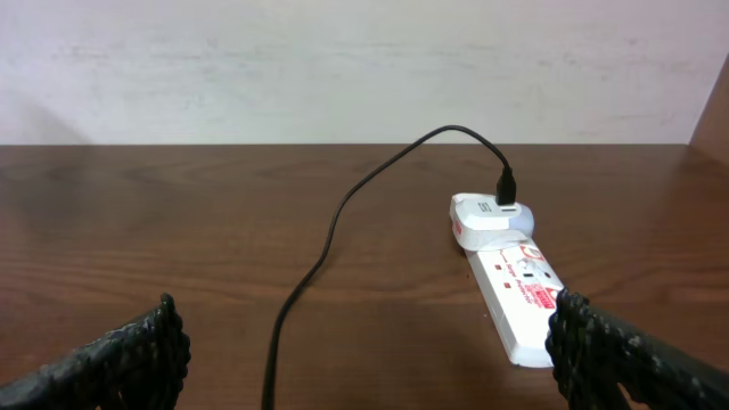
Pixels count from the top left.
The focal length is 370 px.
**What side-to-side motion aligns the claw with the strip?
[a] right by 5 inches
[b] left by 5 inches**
a

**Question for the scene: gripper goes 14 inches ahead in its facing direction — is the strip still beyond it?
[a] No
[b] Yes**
a

